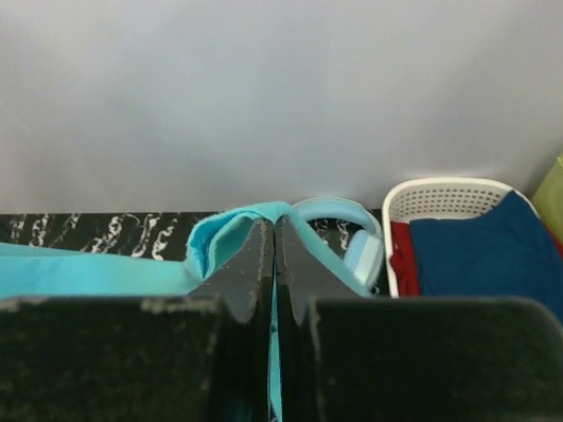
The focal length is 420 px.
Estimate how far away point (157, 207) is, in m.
0.824
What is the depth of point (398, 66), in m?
0.549
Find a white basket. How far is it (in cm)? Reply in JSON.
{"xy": [428, 198], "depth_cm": 73.2}
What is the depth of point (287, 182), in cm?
74.6
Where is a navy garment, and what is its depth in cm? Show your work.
Position in the image: (499, 252)
Edge pixels: (421, 292), (557, 252)
Size in the image = √((557 − 421)² + (292 − 252)²) = 142 px
Real size ≈ 19.5 cm
Distance from the camera = focal length × real size ÷ size in the image = 420 × 19.5 ÷ 142 = 57.7 cm
